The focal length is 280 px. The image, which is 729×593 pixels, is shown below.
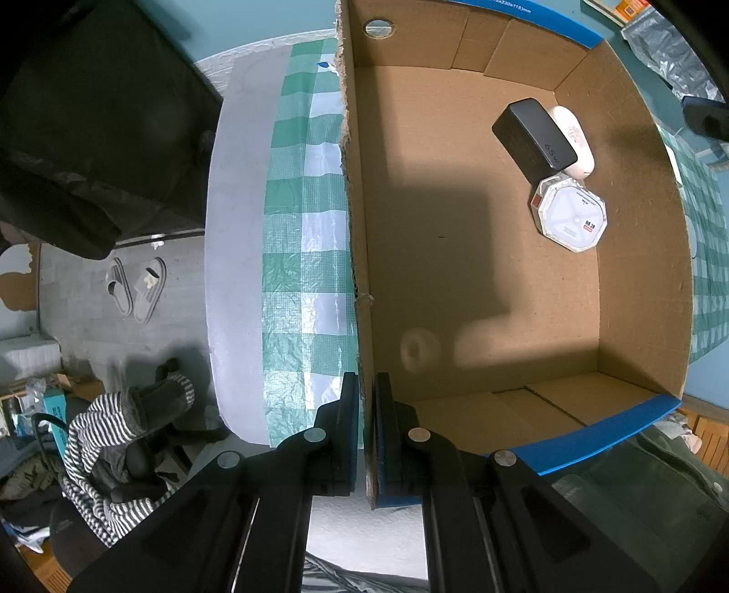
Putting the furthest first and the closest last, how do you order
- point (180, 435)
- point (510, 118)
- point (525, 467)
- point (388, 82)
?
point (180, 435), point (388, 82), point (510, 118), point (525, 467)

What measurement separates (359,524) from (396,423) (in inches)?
17.77

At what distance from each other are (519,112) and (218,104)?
94.3cm

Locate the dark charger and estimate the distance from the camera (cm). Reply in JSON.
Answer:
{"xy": [533, 134], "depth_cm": 15.0}

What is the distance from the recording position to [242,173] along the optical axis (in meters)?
0.196

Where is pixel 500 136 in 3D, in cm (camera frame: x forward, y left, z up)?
(17.9, -11.5, 14.2)

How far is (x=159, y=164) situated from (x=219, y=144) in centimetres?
48.9

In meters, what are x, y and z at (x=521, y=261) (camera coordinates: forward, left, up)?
(0.192, -0.125, 0.036)

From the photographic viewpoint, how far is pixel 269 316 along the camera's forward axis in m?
0.201

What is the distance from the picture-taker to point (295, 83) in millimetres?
189

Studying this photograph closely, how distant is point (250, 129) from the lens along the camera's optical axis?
194 millimetres

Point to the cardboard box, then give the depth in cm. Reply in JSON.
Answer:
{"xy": [478, 282], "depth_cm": 19.4}

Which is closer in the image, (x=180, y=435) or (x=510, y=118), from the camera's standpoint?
(x=510, y=118)

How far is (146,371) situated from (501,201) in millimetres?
1364

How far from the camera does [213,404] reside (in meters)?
0.916

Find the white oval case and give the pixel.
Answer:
(575, 137)

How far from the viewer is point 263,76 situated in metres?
0.189

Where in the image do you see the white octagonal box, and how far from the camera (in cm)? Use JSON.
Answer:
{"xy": [569, 213], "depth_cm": 16.5}

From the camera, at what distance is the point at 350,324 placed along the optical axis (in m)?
0.197

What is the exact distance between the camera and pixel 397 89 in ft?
0.611

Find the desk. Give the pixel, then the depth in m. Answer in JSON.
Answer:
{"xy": [232, 256], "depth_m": 0.200}

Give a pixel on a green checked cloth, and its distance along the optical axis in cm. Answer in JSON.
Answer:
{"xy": [305, 237], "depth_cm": 19.7}
